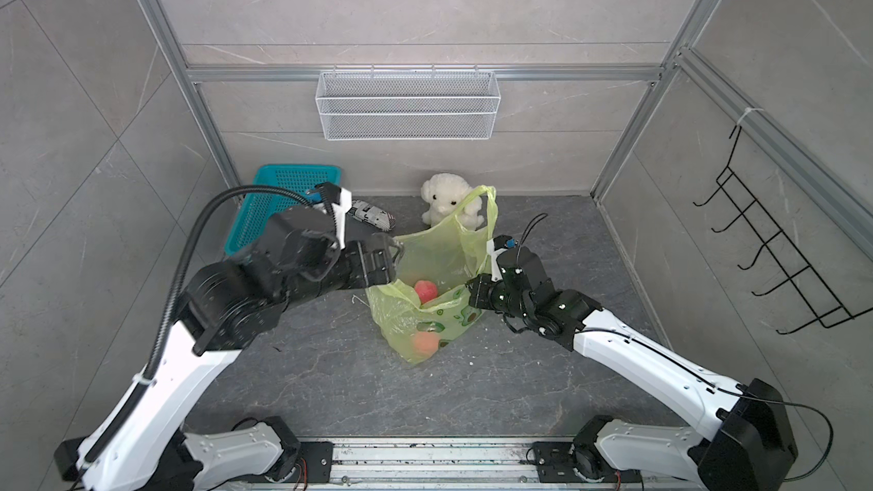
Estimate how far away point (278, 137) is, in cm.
109.8
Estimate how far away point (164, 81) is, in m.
0.886
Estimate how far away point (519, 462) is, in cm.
76.7
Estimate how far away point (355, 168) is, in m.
1.202
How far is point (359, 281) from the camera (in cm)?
49.1
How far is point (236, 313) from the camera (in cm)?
35.0
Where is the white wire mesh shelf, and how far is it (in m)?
(467, 109), 0.900 m
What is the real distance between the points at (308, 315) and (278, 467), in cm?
36.7
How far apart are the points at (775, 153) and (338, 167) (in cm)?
101.6
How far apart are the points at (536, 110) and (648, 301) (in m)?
0.616
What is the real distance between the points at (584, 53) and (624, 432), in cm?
81.8
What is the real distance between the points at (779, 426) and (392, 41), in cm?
92.1
